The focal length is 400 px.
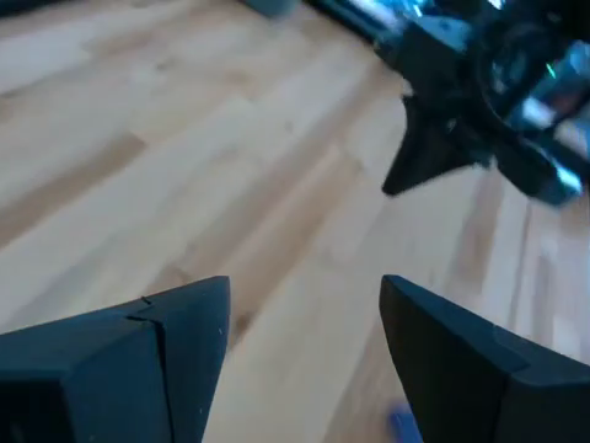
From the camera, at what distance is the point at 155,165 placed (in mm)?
366

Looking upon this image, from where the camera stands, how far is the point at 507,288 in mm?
462

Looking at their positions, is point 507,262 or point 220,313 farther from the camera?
point 507,262

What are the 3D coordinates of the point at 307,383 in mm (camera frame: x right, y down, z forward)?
(9, 123, 302)

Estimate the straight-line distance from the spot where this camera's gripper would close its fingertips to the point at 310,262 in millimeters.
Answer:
263

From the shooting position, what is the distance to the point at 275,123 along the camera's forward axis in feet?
1.551

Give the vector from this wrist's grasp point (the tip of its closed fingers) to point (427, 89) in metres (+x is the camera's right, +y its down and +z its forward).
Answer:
(0.080, -0.103, 0.147)

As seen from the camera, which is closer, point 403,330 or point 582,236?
point 403,330

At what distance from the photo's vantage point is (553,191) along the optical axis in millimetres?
240

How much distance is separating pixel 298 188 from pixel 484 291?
23.2cm

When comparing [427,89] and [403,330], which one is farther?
[427,89]

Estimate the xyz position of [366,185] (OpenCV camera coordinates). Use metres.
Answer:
(0.083, -0.042, 0.472)

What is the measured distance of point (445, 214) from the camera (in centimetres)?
49.8

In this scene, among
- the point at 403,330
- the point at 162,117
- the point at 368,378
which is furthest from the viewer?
the point at 162,117

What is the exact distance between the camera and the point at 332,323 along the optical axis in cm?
34.3

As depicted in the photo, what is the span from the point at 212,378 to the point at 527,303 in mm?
473

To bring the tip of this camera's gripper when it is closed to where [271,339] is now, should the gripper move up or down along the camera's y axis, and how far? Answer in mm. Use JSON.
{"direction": "down", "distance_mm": 72}

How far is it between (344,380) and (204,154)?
247 millimetres

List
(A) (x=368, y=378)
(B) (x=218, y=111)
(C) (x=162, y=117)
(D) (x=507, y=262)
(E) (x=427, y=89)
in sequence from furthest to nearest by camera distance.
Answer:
1. (D) (x=507, y=262)
2. (B) (x=218, y=111)
3. (C) (x=162, y=117)
4. (A) (x=368, y=378)
5. (E) (x=427, y=89)

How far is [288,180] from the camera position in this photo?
424mm

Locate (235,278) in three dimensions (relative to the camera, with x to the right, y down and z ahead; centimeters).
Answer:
(-5.0, 4.8, 33.0)

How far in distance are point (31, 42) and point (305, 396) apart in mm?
433

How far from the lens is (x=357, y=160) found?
1.615 ft

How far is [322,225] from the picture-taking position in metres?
0.406

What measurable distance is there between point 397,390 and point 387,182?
17.2 centimetres

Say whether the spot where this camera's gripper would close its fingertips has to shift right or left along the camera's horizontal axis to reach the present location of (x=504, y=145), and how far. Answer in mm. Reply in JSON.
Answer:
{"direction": "right", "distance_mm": 133}

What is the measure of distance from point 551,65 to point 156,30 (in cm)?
43.0
